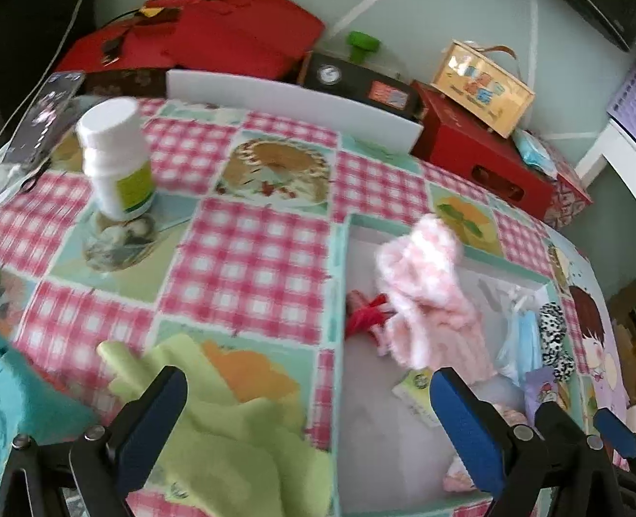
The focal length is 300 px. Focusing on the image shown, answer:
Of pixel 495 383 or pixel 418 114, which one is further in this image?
pixel 418 114

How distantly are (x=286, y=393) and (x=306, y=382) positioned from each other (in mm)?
16

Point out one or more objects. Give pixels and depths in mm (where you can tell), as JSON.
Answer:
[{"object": "tray", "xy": [337, 321]}, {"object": "light green cloth", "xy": [230, 457], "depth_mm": 128}, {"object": "white pill bottle", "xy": [115, 161], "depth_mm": 176}]

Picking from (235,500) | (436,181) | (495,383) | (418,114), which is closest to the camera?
(235,500)

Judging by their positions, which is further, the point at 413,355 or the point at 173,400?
the point at 413,355

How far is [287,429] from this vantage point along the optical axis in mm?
169

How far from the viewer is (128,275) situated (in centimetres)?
20.1

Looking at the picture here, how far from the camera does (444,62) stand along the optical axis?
0.492m

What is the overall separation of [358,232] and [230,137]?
0.189 metres

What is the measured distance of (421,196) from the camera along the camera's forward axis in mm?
352

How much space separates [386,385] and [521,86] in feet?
1.963

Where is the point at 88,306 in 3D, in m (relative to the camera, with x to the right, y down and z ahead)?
(-0.174, 0.032, 0.176)

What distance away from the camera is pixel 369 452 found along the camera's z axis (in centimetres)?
16.9

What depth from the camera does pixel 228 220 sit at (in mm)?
256

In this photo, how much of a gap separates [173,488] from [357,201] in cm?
30.2

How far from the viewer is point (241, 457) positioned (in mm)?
131

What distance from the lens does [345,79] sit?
37.7 cm

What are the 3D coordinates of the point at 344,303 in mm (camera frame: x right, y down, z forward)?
(18, 30, 200)
